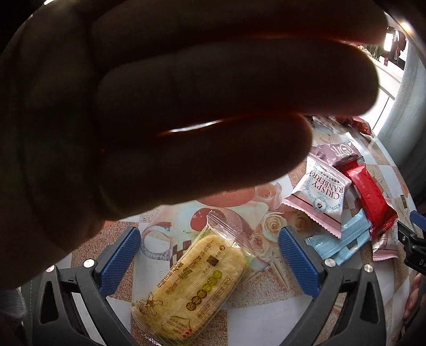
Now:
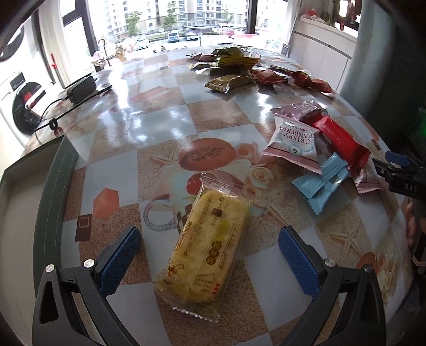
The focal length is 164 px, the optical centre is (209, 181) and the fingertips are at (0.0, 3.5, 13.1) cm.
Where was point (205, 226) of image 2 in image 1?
[195, 272]
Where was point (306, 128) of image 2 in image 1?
[338, 178]
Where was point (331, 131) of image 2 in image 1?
[363, 185]
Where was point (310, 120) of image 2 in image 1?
[344, 167]
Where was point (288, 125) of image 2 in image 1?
[320, 172]
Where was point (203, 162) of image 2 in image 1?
[217, 196]
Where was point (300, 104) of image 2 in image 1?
[338, 146]
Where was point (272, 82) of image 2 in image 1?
[313, 114]
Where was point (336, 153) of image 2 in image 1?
[363, 211]
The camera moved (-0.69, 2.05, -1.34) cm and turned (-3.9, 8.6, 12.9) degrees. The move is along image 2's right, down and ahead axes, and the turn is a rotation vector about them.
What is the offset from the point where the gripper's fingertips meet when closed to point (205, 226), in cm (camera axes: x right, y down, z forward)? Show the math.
In image 1: (195, 272)
Lens distortion: too large to triangulate
Depth ≈ 10.0 cm
Right of the camera = (x - centre x) × depth / focal length = (205 - 209) × 10.0 / 164 = -0.2 cm
Down from the camera = (y - centre y) × depth / focal length = (226 - 181) × 10.0 / 164 = 2.7 cm
Offset = (right, down, depth) - fingertips = (-0.2, 2.7, 10.0) - (0.0, 3.5, 13.1) = (-0.2, -0.8, -3.1) cm
Between the fingers? maybe
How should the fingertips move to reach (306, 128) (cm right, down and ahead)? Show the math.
In image 1: (338, 178)
Lens distortion: too large to triangulate
Depth ≈ 13.9 cm
Right of the camera ≈ 9.9 cm
Down from the camera ≈ -5.4 cm
Offset = (right, down, depth) - fingertips = (9.9, -5.4, 13.9) - (0.0, 3.5, 13.1) = (9.9, -8.9, 0.8) cm
Between the fingers? no
